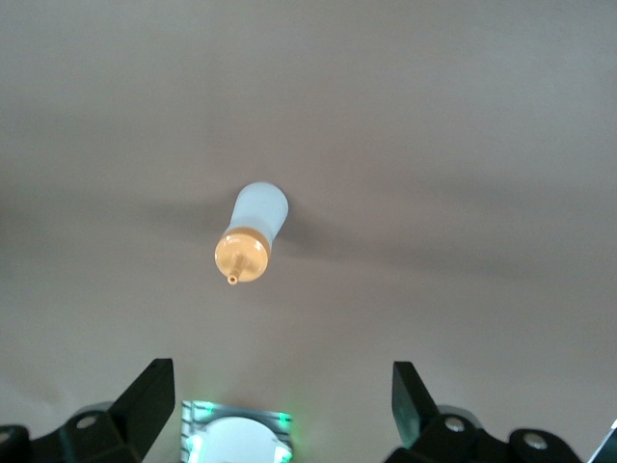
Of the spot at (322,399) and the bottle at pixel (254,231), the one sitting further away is the spot at (322,399).
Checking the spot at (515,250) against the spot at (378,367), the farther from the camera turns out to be the spot at (378,367).
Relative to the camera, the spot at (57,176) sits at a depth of 50.1 centimetres.
